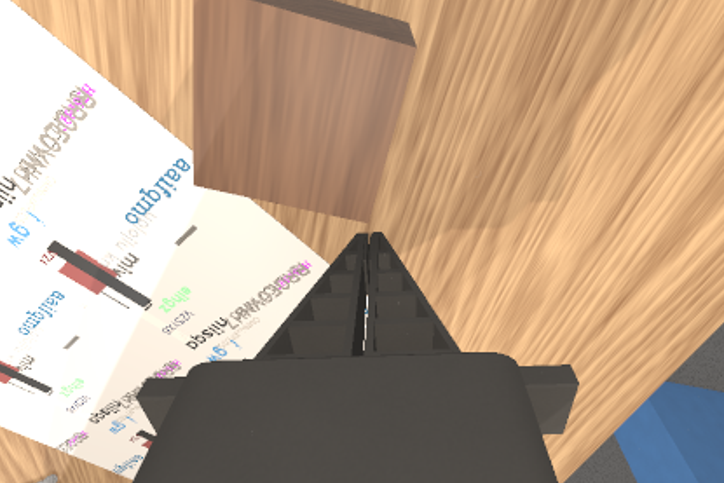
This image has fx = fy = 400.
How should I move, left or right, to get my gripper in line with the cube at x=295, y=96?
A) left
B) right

A

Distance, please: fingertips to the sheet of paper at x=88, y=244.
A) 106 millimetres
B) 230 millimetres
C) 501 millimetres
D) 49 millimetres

A

